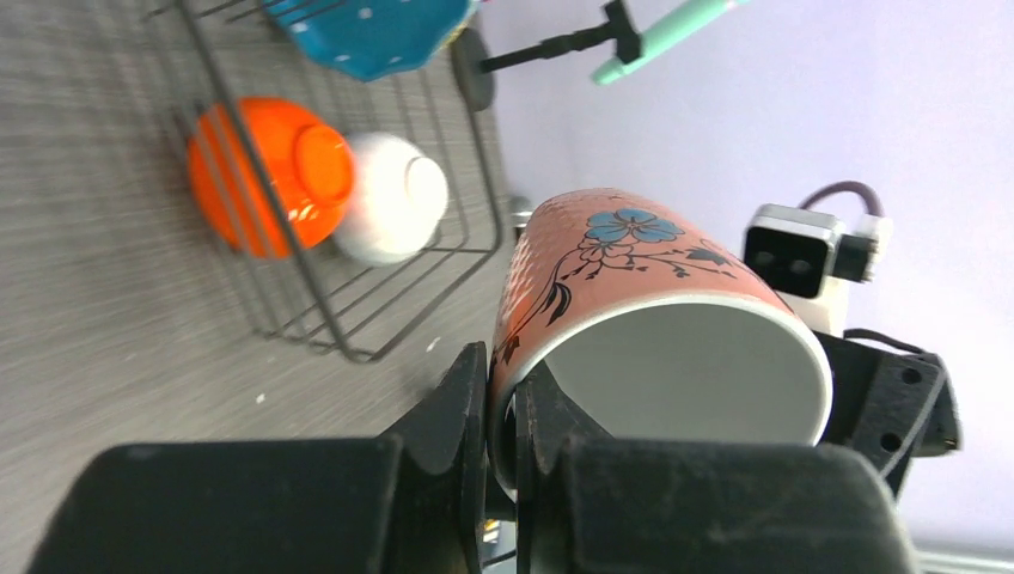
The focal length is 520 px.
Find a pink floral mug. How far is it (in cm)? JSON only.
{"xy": [670, 341], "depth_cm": 15.5}
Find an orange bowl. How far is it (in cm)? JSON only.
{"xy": [304, 150], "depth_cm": 32.2}
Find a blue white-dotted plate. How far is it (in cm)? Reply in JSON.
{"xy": [371, 38], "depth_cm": 38.3}
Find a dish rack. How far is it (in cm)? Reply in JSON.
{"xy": [206, 62], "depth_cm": 24.1}
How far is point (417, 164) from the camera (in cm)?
42.5
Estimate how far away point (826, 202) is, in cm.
68.6
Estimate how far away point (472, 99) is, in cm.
70.1
